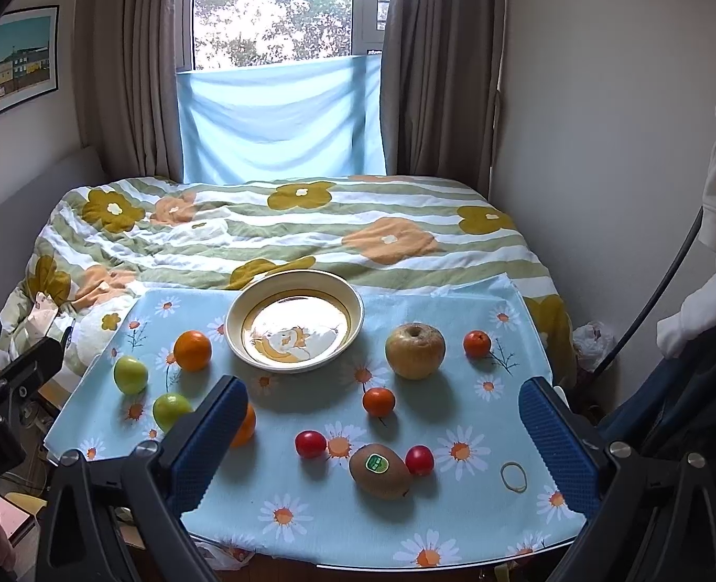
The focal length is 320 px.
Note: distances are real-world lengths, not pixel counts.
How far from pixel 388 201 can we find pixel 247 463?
3.467 feet

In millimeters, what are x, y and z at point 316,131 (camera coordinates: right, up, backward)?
(-226, 819, -1509)

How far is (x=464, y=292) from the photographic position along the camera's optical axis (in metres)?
0.538

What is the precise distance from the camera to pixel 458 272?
84.2cm

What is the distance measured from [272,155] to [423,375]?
1540 mm

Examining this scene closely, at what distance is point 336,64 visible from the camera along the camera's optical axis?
1.298 meters

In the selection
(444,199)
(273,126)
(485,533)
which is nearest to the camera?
(485,533)

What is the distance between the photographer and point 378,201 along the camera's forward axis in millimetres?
1185

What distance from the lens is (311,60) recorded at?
4.196 ft

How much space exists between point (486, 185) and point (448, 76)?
57.6cm

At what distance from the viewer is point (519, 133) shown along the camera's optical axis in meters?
1.120

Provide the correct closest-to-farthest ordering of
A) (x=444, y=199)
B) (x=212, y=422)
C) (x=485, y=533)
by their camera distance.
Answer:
(x=212, y=422) < (x=485, y=533) < (x=444, y=199)

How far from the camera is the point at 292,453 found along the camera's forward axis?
0.317 m

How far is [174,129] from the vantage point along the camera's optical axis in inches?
52.81

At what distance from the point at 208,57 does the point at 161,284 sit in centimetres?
124.8

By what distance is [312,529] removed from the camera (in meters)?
0.248

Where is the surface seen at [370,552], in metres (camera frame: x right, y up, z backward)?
(0.007, -0.245, -0.229)

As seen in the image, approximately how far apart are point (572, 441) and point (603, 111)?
1.023 metres

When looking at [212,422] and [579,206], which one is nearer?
[212,422]

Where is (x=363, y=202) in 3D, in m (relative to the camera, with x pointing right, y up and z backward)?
(0.018, 0.331, -1.174)

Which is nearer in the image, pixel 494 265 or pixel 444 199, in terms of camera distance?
pixel 494 265

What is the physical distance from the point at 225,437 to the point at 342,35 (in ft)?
5.739
